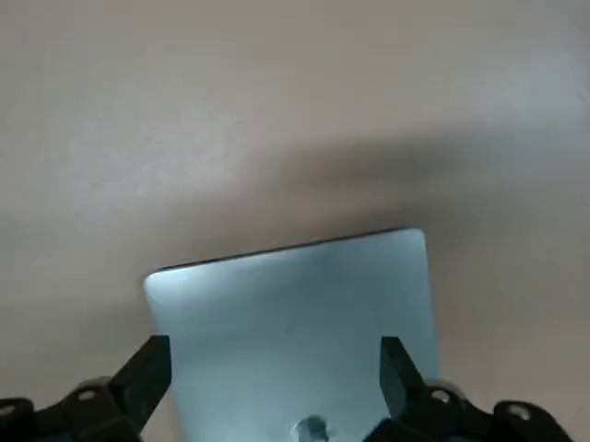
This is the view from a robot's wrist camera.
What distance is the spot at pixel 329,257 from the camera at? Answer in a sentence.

I'd estimate 0.274m.

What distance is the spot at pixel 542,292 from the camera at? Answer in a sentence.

I'd estimate 0.296m.

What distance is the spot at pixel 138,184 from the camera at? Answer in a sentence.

I'd estimate 0.268m.

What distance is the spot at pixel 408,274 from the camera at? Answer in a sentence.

I'd estimate 0.280m.

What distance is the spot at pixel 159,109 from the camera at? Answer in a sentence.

I'd estimate 0.261m.

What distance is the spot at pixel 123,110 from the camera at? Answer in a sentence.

I'd estimate 0.258m.

